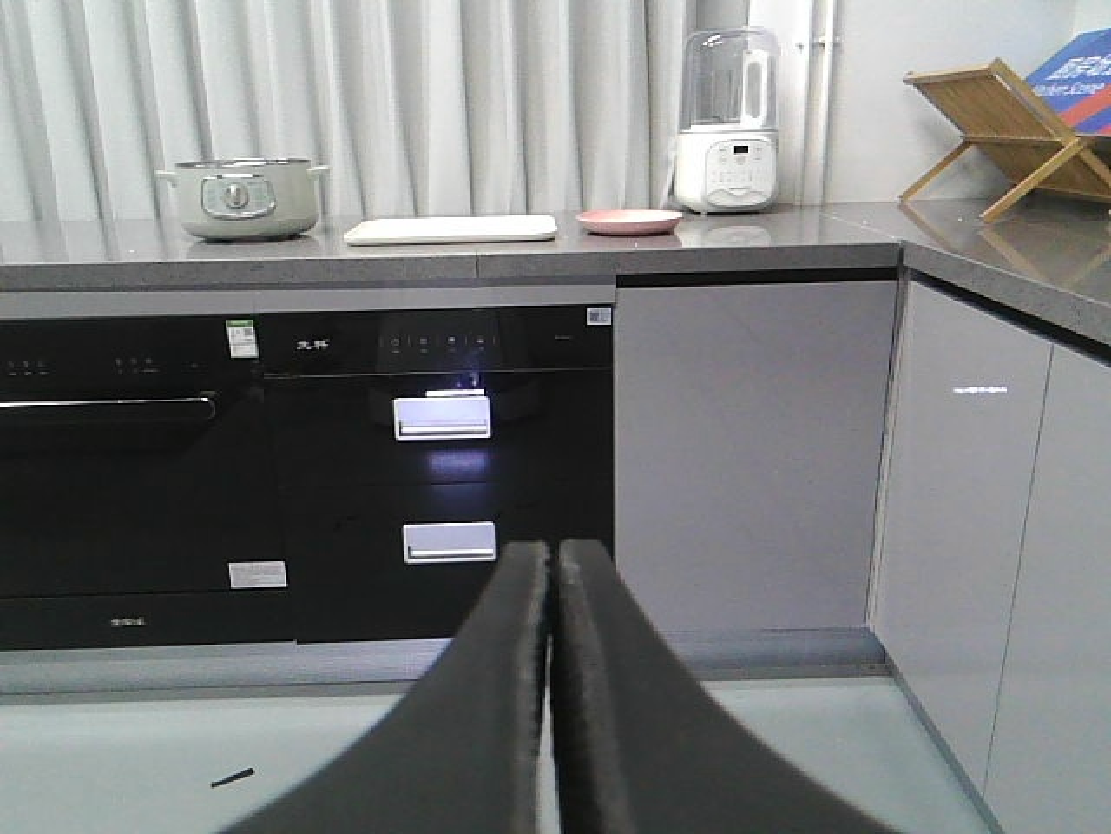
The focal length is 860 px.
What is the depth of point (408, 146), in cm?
193.4
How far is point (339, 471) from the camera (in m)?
1.49
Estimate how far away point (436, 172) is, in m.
1.94
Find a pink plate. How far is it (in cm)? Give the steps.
Pixel: (603, 221)
Opposite edges: (582, 222), (677, 222)
Size in the image = 677 - 582 = 95 px
True size ≈ 16.9 cm
Depth = focal length * true size / size in the image = 860 * 16.9 / 95 = 153.0 cm
